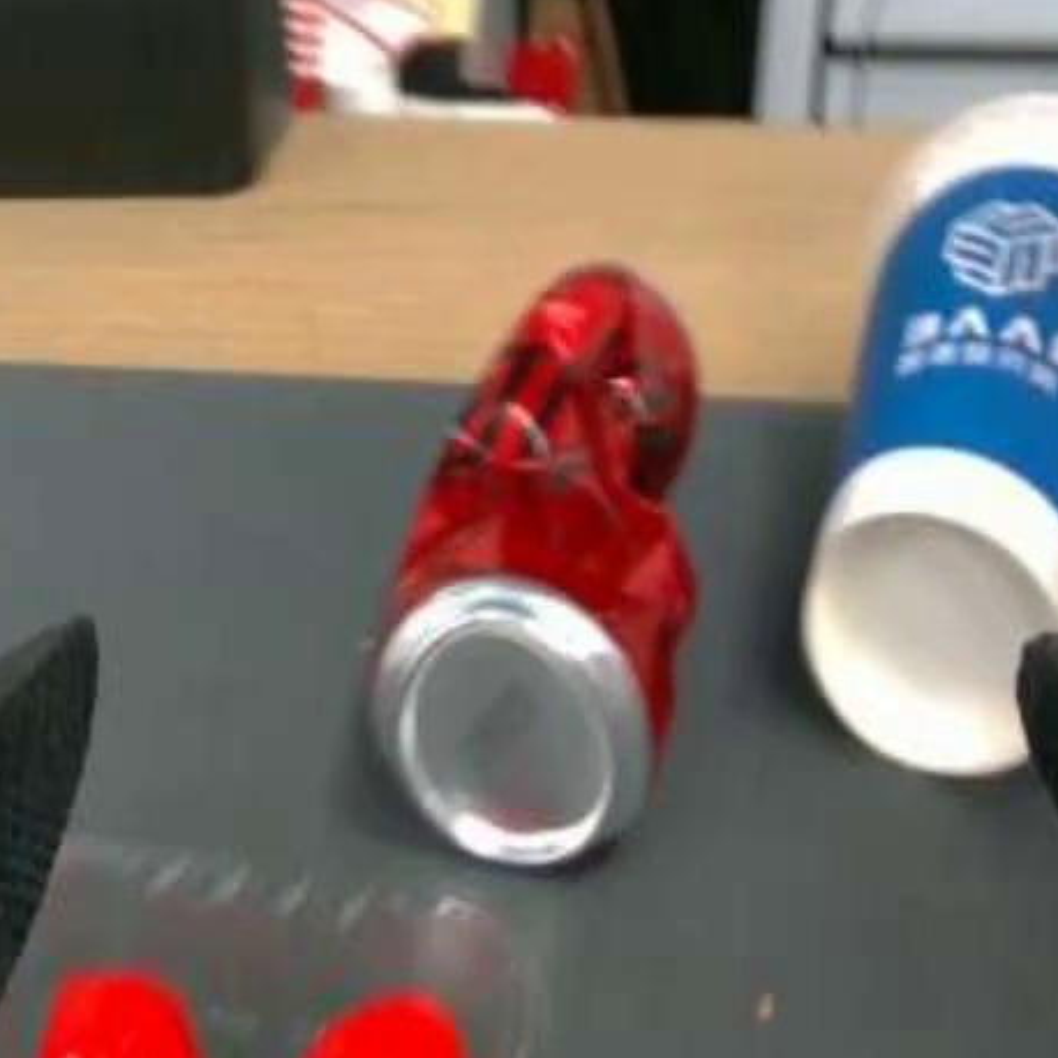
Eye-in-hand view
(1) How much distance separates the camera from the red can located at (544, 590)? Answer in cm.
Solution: 21.6 cm
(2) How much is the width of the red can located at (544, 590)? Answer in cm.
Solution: 6.9 cm
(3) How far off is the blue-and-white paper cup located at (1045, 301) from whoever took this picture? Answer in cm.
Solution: 25.3 cm
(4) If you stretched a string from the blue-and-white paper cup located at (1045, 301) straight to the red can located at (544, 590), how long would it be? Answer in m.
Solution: 0.133 m
